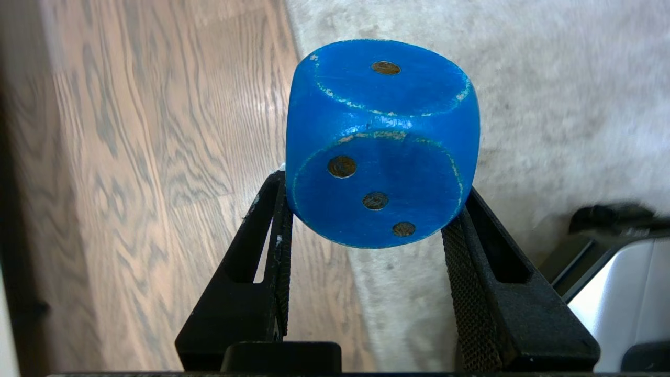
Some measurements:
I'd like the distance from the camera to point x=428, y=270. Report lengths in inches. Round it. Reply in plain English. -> It's 22 in away.
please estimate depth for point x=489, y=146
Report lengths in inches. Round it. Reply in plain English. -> Point x=489, y=146 sits about 21 in away.
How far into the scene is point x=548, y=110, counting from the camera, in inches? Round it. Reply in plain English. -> Roughly 21 in from the viewpoint.
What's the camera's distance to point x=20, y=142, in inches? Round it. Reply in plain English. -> 25 in or so.
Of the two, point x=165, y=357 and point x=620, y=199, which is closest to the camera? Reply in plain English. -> The closer one is point x=620, y=199.
